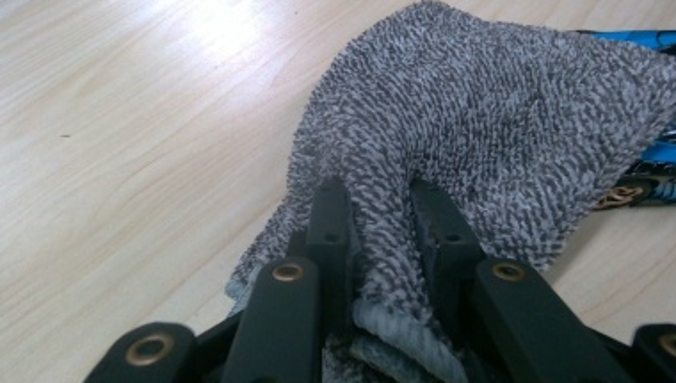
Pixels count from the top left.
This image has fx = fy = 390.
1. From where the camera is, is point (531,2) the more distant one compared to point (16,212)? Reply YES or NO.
YES.
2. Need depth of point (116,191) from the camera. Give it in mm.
162 millimeters.
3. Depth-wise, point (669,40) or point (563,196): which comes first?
Point (563,196).
